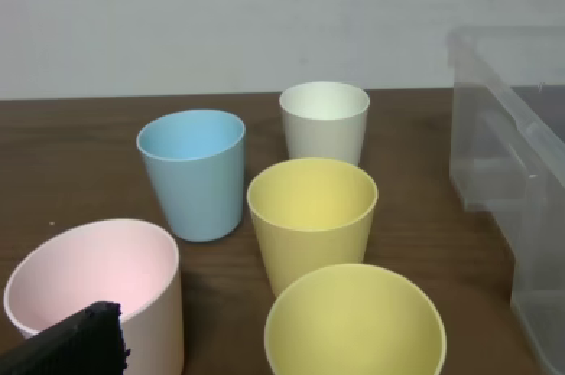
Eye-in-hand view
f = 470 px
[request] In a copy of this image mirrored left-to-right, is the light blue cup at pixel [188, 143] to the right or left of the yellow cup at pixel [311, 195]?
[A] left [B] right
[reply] B
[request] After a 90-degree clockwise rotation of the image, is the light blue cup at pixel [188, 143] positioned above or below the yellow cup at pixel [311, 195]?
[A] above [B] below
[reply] A
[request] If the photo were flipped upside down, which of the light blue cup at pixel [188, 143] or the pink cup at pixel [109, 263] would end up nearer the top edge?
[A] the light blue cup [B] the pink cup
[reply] B
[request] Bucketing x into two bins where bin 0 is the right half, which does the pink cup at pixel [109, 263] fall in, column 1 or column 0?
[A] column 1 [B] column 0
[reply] A
